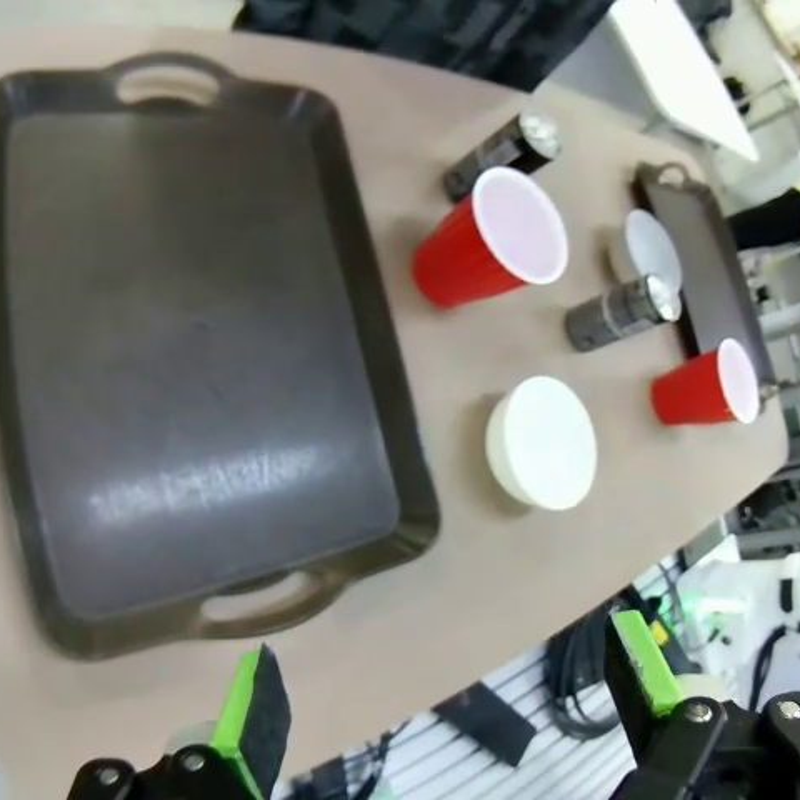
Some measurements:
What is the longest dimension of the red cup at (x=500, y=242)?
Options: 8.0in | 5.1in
5.1in
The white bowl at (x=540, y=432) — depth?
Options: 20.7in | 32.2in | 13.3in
20.7in
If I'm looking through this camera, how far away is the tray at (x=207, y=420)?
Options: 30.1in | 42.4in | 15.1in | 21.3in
15.1in
